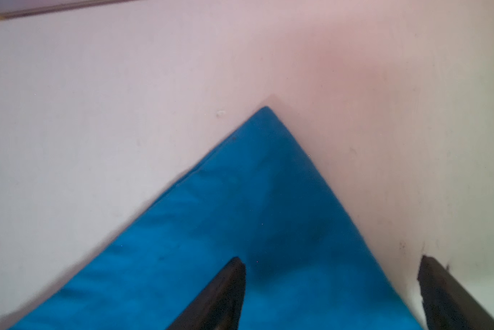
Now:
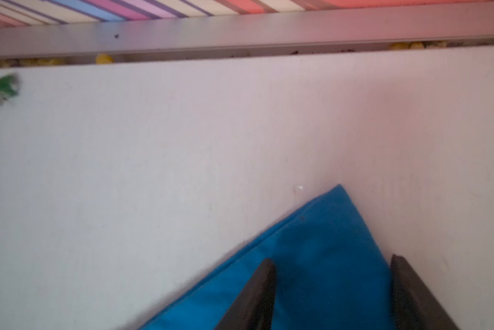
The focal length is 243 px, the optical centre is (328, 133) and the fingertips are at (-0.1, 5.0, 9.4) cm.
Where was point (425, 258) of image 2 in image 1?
[337, 151]
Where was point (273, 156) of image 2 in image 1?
[194, 88]
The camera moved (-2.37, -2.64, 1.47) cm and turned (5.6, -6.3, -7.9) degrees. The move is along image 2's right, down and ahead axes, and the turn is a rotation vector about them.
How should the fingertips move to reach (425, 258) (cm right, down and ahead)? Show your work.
In image 1: (337, 151)
Lens distortion: small, but non-square pixels can throw off triangulation
Estimated depth ≈ 9.8 cm
Right of the camera ≈ 3.9 cm
Down from the camera ≈ 4.7 cm
From the fingertips = (right, down, depth) - fingertips = (3.9, 4.7, 9.8) - (-0.1, 5.0, 9.4) = (4.0, -0.3, 0.4) cm
Would closing now pinch that exact spot? maybe
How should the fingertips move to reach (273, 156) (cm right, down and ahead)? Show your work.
In image 1: (194, 88)
Lens distortion: small
Corrected for the turn = (194, 88) rotated by (-5.6, 6.3, 7.9) degrees = (234, 99)
Disparity in y = 99 - 156 = -57 px
Pixels from centre = 99 - 133 = -34 px
Depth = (focal length × move down - pixels from centre × move ahead) / disparity = (243 × (-2.64) - (-34) × 1.47) / (-57) = (-641.52 - (-49.98)) / (-57) = -591.54 / (-57) = 10.4 cm
Right of the camera = (x - centre x) × depth / focal length = (273 - 328) × 10.4 / 243 = -2.4 cm
Down from the camera = (y - centre y) × depth / focal length = (156 - 133) × 10.4 / 243 = 1.0 cm
From the fingertips = (right, down, depth) - fingertips = (-2.4, 1.0, 10.4) - (-0.1, 5.0, 9.4) = (-2.3, -4.0, 1.0) cm
Would closing now pinch that exact spot? no
